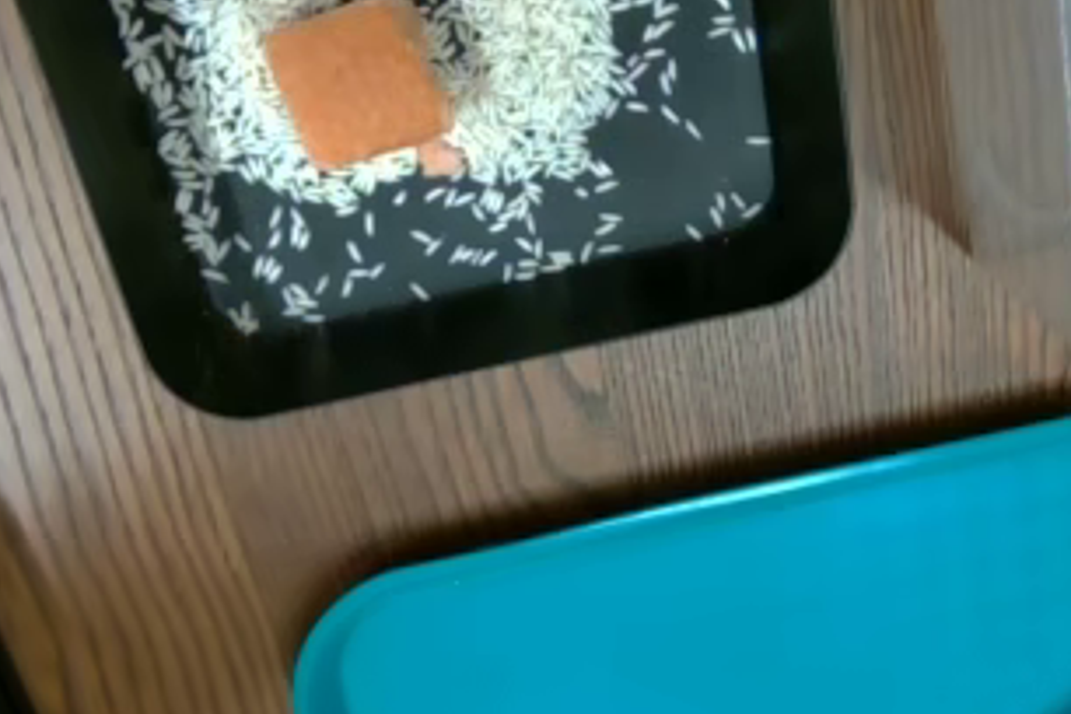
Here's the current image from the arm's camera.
the orange cube width (millimetres):
37
the orange cube @ (369, 106) to the black tray @ (285, 369) dist (millimetres):
83
